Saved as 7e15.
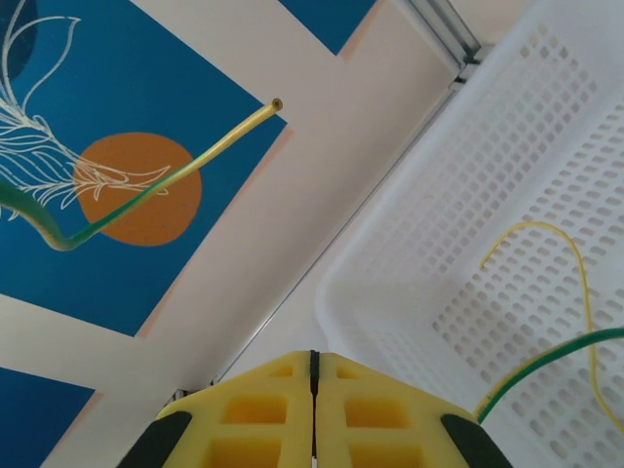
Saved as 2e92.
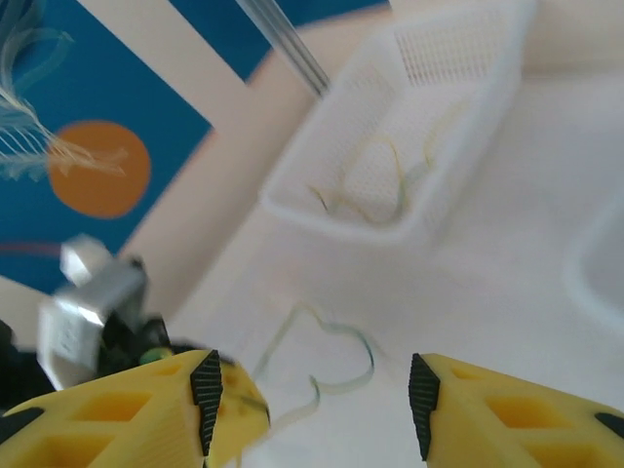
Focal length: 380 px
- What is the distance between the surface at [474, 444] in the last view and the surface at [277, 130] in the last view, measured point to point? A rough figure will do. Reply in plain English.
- The estimated distance from the surface at [277, 130] in the last view to the surface at [474, 444] in the last view is 81 cm.
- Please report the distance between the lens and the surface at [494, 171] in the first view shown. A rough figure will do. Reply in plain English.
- The camera sees the surface at [494, 171] in the first view shown at a depth of 33 cm.
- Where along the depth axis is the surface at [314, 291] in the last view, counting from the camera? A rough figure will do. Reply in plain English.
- The distance from the camera to the surface at [314, 291] in the last view is 53 cm.
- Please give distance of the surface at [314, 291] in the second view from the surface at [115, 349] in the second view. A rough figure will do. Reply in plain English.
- The surface at [314, 291] in the second view and the surface at [115, 349] in the second view sit about 33 cm from each other.
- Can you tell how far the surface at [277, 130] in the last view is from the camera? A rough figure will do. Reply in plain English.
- In camera coordinates, the surface at [277, 130] in the last view has a depth of 82 cm.
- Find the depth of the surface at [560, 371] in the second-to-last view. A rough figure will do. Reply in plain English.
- The depth of the surface at [560, 371] in the second-to-last view is 26 cm.
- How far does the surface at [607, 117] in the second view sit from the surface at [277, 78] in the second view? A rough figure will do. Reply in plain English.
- The estimated distance from the surface at [607, 117] in the second view to the surface at [277, 78] in the second view is 58 cm.
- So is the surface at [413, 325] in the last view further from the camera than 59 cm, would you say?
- No.
